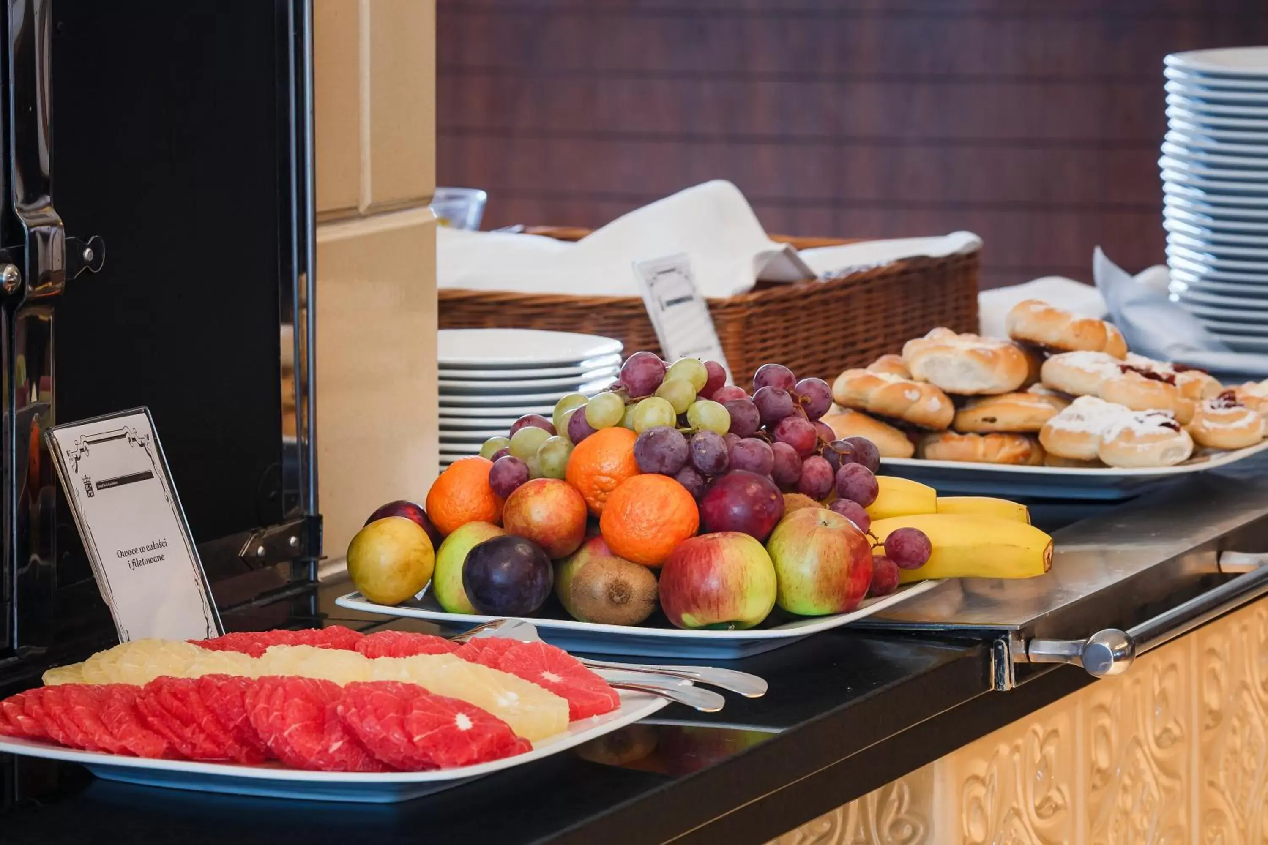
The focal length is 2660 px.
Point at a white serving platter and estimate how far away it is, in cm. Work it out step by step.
Pixel: (644, 632)
Endpoints: (335, 602), (933, 587)
Apparent size = √((933 - 335)² + (602 - 587)²) = 598 px
Physical size ≈ 37.2 cm
Distance = focal length × physical size / apparent size = 2660 × 37.2 / 598 = 165.5 cm
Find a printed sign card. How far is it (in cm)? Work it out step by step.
Pixel: (135, 527)
Endpoints: (89, 421), (180, 639)
Apparent size = √((180 - 89)² + (639 - 421)²) = 236 px
Physical size ≈ 14.5 cm
Distance = focal length × physical size / apparent size = 2660 × 14.5 / 236 = 163.4 cm
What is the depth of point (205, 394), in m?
1.74
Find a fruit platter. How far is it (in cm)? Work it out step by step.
Pixel: (681, 524)
Endpoints: (351, 540), (1026, 514)
Apparent size = √((1026 - 351)² + (540 - 514)²) = 676 px
Physical size ≈ 43.2 cm
Distance = focal length × physical size / apparent size = 2660 × 43.2 / 676 = 170.0 cm
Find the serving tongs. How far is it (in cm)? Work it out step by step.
Pixel: (635, 668)
Endpoints: (450, 637), (765, 693)
Apparent size = √((765 - 450)² + (693 - 637)²) = 320 px
Physical size ≈ 18.8 cm
Distance = focal length × physical size / apparent size = 2660 × 18.8 / 320 = 156.3 cm
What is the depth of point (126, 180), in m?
1.65
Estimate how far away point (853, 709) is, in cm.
156.8
